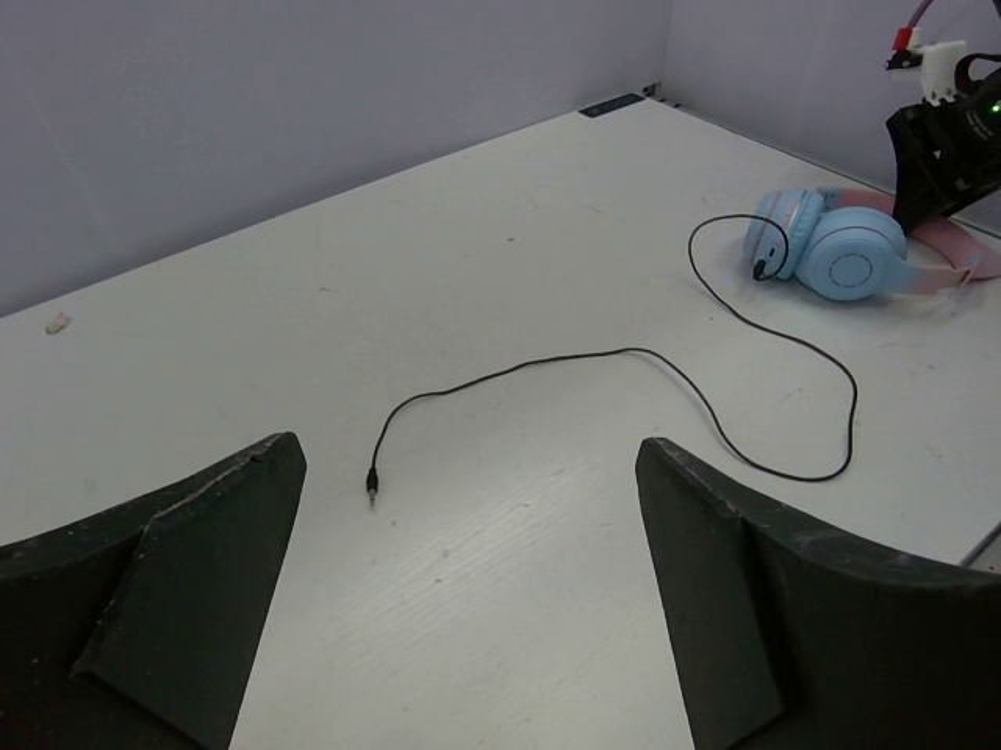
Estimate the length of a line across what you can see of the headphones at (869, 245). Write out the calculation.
Actual span ≈ 22.6 cm
Endpoints: (743, 245), (983, 245)
Span in pixels = 983 - 743 = 240 px
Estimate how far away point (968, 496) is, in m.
0.422
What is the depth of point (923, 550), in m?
0.396
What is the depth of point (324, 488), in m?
0.456
